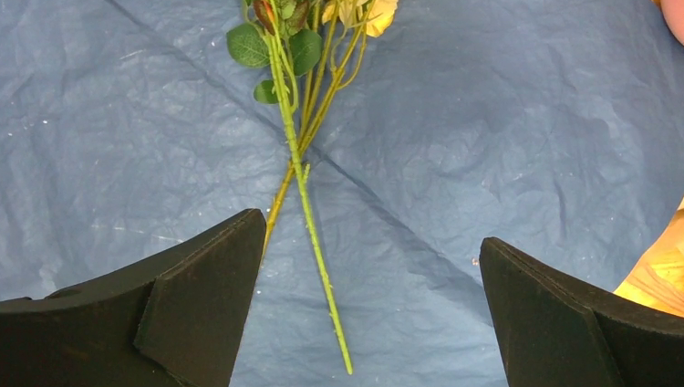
Please report the distance between the lens and pixel (x=158, y=386). Round it.
8 centimeters

Measure how much further back pixel (x=481, y=81) is relative to pixel (x=172, y=353). Round it.
22 centimeters

Can you tell me whether pixel (x=154, y=224) or pixel (x=138, y=332) is closer to the camera?
pixel (x=138, y=332)

Distance of pixel (x=102, y=328) from the lens? Round it.
7 centimeters

Estimate the distance that separates pixel (x=138, y=332) and pixel (x=154, y=224). Round it.
27 centimeters

Q: distance between pixel (x=253, y=71) and pixel (x=172, y=353)? Round it.
26 centimeters

Please estimate how far pixel (x=481, y=81) lies from pixel (x=158, y=386). Round it.
30 centimeters

